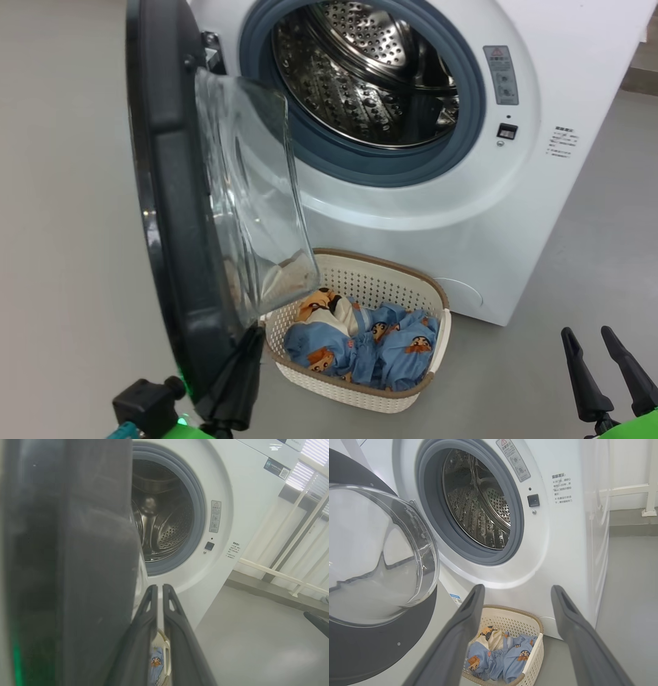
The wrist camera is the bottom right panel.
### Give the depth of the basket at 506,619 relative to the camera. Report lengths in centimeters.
approximately 59.1 centimeters

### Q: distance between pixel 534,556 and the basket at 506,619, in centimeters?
approximately 29.3 centimeters

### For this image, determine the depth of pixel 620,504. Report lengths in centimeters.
approximately 102.2 centimeters

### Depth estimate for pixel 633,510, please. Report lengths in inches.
approximately 39.1 inches

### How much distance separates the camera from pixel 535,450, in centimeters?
approximately 27.2 centimeters

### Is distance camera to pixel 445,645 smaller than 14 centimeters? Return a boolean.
true

